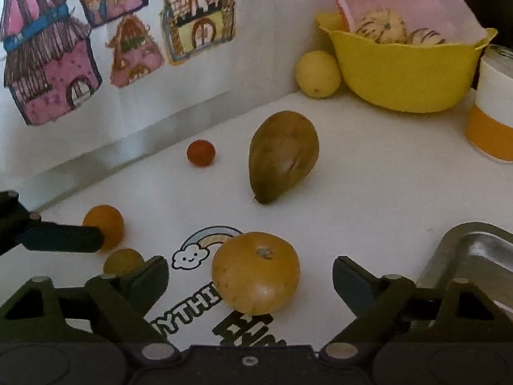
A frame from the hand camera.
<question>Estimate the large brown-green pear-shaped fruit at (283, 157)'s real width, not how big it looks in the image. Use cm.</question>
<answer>Around 6.5 centimeters, I'd say.</answer>
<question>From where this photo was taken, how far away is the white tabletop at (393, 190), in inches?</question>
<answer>Looks like 9.2 inches.</answer>
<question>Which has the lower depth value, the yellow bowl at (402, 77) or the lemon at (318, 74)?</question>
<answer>I'd say the yellow bowl.</answer>
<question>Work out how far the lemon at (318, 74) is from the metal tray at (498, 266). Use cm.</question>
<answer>Estimated: 27.5 centimeters.</answer>
